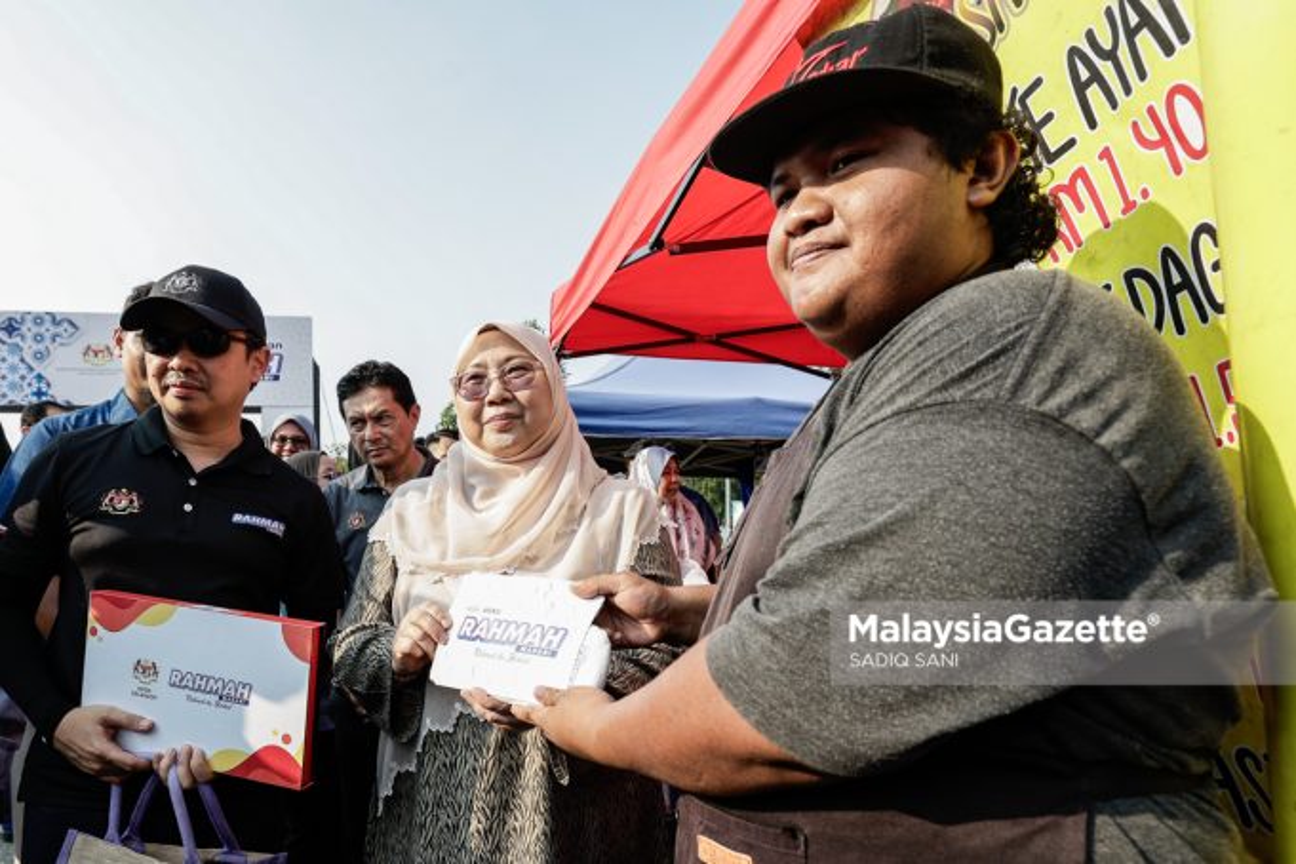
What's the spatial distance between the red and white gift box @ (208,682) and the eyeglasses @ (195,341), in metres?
approximately 0.486 metres
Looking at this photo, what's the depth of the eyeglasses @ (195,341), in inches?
approximately 58.6 inches
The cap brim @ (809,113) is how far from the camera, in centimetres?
approximately 89.1 centimetres
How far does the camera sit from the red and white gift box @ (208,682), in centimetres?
approximately 130.7 centimetres
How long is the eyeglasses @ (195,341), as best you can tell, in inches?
approximately 6.2 inches
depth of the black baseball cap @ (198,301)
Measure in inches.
approximately 58.1 inches
